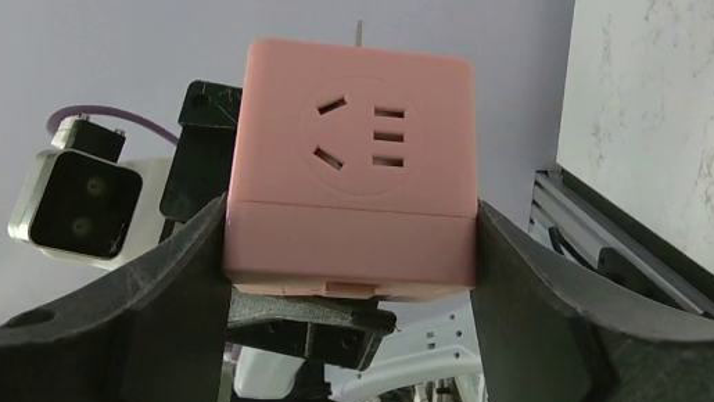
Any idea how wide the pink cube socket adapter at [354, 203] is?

About 60 mm.

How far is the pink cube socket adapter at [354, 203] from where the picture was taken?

Maybe 131 mm.

